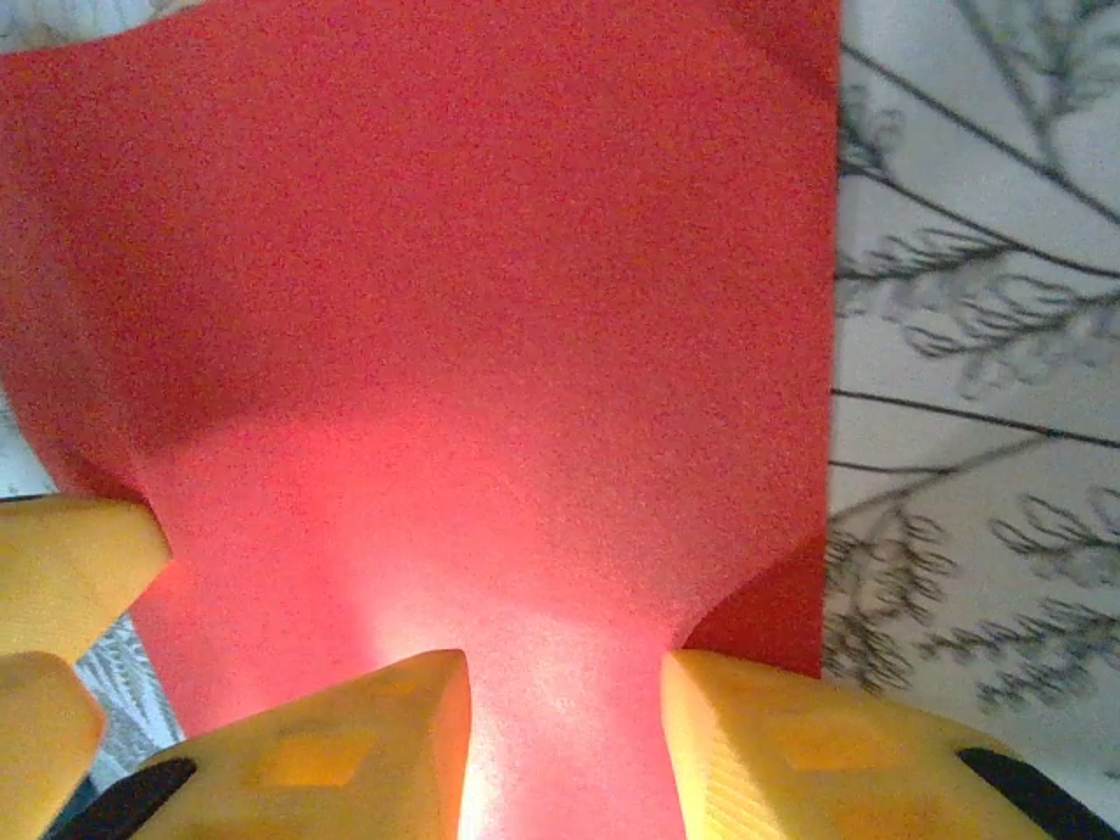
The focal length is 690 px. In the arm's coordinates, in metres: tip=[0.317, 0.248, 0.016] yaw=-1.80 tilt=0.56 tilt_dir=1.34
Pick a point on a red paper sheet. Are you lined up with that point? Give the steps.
Red paper sheet: pixel (433, 301)
Where the gripper would land: (592, 655)
Gap right in the image ≈ -0.022 m
Gap up in the image ≈ 0.049 m
Image right, in the arm's axes = (cos(yaw), sin(yaw)) = (cos(-1.80), sin(-1.80)) = (-0.227, -0.974)
Image up, in the arm's axes = (-sin(yaw), cos(yaw)) = (0.974, -0.227)
Move = gap right × image right + gap up × image up = -0.022 × (-0.227, -0.974) + 0.049 × (0.974, -0.227) = (0.053, 0.010) m
New position = tip + move = (0.317, 0.248) + (0.053, 0.010) = (0.370, 0.258) m
Distance to move = √(0.053² + 0.010²) = 0.054 m
Lined up (within 0.02 m)? 0.054 ≥ 0.02, so no
